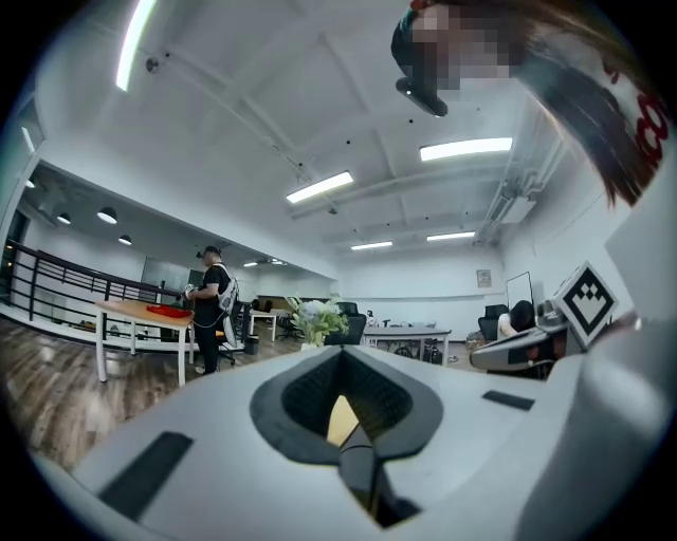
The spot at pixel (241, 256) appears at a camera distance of five hundred twenty-nine centimetres.
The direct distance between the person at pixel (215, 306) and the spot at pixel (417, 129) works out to three hundred fifty-four centimetres.
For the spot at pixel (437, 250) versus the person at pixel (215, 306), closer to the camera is the person at pixel (215, 306).
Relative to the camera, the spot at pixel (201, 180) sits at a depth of two hundred six centimetres.
